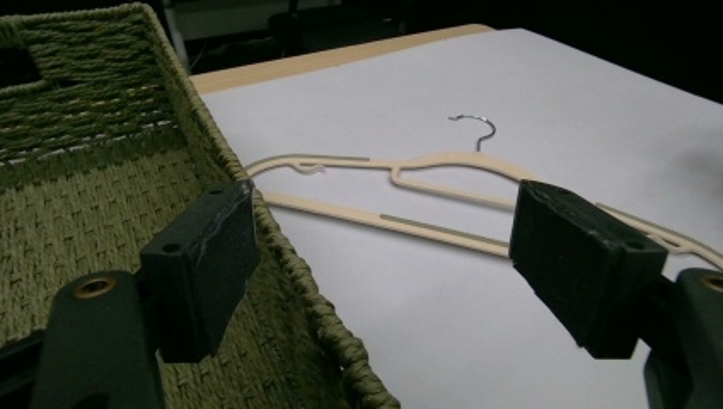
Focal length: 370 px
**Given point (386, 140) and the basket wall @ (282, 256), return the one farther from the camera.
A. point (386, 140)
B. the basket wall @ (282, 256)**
A.

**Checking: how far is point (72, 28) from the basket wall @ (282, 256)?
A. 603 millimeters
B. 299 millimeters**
B.

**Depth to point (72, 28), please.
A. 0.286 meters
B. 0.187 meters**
A.

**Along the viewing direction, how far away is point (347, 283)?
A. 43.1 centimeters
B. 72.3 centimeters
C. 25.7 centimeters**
C.

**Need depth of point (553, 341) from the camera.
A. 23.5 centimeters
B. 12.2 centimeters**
A.

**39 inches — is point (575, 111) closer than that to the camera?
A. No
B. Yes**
B.

